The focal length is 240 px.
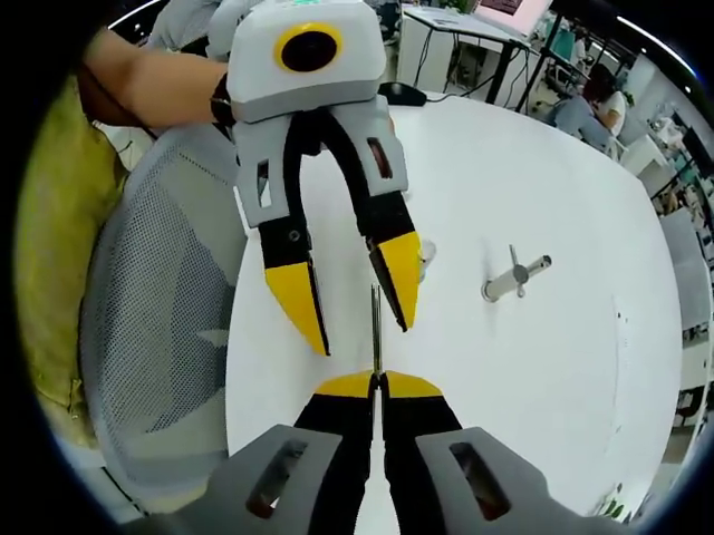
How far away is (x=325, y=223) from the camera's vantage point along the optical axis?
27.6cm

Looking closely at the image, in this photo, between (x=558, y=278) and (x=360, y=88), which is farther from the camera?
(x=558, y=278)

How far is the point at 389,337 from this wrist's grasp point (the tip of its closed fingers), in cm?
10.6

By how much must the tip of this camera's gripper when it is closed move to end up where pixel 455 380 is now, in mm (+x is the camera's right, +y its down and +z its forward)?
(83, 52, 88)

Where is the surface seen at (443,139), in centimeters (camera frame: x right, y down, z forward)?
(11.9, -21.5, 33.6)

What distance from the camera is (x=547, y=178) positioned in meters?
0.320

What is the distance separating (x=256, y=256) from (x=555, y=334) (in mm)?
387

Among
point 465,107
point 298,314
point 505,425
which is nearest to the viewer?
point 298,314

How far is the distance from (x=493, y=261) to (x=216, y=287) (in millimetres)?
353

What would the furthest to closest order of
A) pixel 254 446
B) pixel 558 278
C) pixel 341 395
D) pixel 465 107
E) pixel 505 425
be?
1. pixel 465 107
2. pixel 558 278
3. pixel 505 425
4. pixel 341 395
5. pixel 254 446

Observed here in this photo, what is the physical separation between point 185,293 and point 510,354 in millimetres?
379

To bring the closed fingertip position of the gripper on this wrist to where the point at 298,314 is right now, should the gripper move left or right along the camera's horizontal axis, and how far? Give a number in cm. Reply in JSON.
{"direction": "left", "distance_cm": 3.7}

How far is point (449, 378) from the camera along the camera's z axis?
21.5 centimetres

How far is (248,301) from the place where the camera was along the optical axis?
0.241 metres

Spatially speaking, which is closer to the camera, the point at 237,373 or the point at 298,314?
the point at 298,314

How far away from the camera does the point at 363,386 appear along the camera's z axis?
91 mm

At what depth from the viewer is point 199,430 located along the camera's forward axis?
0.613 feet

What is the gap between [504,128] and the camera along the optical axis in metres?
0.364

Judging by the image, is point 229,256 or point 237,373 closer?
point 237,373

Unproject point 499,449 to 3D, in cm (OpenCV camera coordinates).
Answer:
(3.5, 5.0, 4.4)

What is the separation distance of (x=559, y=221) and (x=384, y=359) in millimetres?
342

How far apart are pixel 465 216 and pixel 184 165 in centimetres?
35.6

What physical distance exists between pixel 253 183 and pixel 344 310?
0.546ft

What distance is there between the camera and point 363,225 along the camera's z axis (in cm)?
11.2

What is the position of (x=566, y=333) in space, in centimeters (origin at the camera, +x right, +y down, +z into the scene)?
(25.8, 8.5, 22.6)

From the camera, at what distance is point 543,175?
1.057 ft

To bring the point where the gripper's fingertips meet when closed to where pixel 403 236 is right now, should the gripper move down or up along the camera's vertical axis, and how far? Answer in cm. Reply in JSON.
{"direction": "up", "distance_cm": 7.7}
